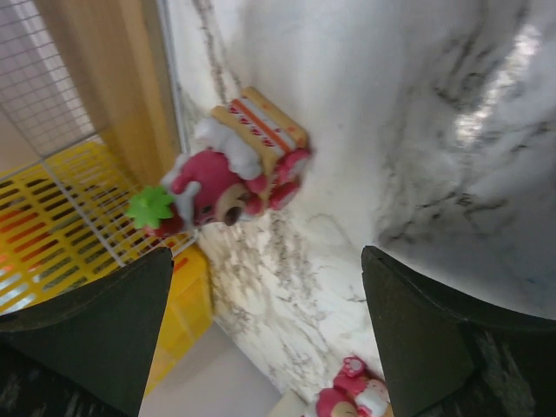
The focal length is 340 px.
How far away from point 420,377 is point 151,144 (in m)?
0.25

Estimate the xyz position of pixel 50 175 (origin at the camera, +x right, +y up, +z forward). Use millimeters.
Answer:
(-267, 40, 393)

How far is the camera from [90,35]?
0.23 m

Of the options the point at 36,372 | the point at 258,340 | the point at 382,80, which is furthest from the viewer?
the point at 258,340

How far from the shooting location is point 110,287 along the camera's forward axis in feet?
0.32

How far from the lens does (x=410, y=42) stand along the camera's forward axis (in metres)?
0.09

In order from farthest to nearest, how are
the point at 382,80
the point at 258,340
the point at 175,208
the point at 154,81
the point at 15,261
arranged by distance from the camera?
the point at 258,340, the point at 15,261, the point at 154,81, the point at 175,208, the point at 382,80

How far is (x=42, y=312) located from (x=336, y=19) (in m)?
0.11

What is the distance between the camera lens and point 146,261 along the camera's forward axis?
0.12 m

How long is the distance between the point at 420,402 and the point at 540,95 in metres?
0.08

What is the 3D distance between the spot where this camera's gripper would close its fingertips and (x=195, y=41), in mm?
107

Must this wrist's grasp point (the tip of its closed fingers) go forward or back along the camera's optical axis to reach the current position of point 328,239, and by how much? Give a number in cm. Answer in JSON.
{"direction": "forward", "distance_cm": 3.4}

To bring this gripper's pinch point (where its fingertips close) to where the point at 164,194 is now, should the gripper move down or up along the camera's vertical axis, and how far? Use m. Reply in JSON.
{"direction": "up", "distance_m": 0.026}

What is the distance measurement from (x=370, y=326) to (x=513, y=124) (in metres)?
0.16

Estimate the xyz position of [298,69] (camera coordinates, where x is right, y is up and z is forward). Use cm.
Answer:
(0.7, 5.2, 12.5)

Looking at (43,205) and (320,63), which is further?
(43,205)

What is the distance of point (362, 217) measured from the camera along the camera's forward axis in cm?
15.0

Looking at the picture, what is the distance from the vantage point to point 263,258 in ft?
0.92

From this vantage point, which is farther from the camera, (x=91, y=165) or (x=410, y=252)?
(x=91, y=165)

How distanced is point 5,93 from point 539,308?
493 millimetres

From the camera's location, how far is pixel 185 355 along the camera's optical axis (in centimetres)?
78.2

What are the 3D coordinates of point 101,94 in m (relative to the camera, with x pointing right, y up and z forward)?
(-0.158, 0.102, 0.297)

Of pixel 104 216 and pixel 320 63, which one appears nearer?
pixel 320 63

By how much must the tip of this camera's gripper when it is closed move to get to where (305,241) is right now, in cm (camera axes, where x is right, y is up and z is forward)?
(2.1, 0.1, 5.7)

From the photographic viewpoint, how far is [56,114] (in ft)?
1.28

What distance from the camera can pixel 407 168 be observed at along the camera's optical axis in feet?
0.38
